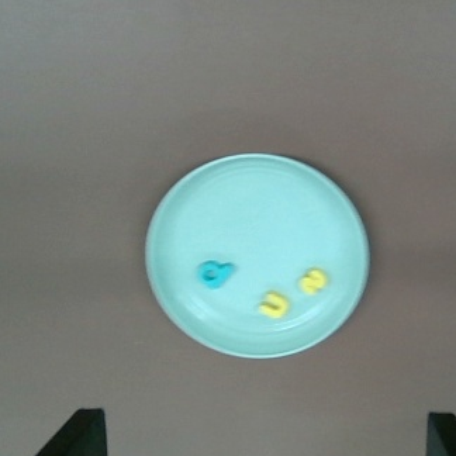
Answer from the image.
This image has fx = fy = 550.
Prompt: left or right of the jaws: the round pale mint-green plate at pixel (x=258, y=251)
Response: Left, as far as I can tell.

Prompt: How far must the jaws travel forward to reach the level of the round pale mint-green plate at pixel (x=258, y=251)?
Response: 35.1 cm in the pointing direction.

